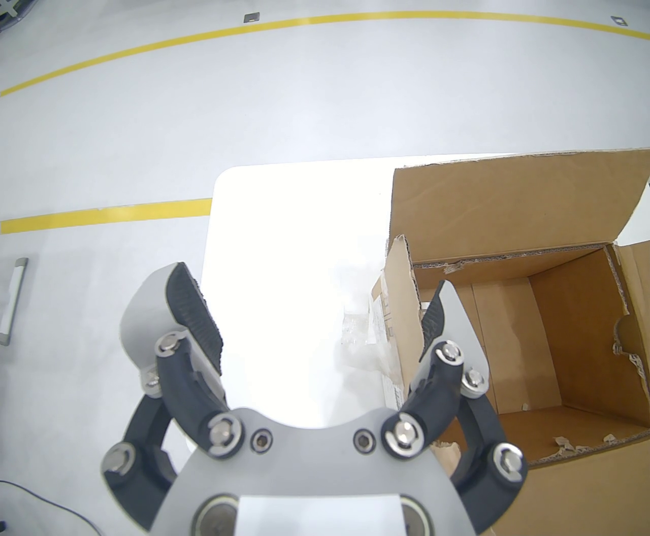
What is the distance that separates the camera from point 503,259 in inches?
11.85

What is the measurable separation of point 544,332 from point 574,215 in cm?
24.9

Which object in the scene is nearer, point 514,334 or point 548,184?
point 548,184

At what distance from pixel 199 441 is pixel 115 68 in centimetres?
262.5

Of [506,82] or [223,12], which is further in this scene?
[223,12]

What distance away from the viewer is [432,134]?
4.087 ft

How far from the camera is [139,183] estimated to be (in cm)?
132.2

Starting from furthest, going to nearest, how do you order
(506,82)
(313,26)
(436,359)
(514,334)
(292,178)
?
(313,26) > (506,82) > (292,178) > (514,334) > (436,359)

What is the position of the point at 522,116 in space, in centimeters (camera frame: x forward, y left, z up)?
(124.0, -113.9, 84.5)

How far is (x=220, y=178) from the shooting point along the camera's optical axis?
54.7 cm

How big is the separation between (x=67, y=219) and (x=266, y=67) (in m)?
1.507

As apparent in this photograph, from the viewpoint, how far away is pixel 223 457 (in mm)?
57

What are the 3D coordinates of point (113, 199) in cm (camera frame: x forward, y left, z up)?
(131.2, 114.7, 39.8)

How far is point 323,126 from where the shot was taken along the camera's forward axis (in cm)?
131.3

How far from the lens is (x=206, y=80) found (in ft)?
4.887

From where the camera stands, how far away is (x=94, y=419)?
1.007 meters

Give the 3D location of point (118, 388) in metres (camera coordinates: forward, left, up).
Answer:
(1.038, 0.892, -0.534)

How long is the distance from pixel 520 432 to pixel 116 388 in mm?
1426

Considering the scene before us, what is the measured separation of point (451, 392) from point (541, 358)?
48.5 centimetres

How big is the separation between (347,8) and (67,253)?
2394 millimetres

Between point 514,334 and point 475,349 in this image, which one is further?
point 514,334

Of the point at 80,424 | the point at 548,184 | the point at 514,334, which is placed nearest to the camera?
the point at 548,184

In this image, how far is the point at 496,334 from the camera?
1.345 feet
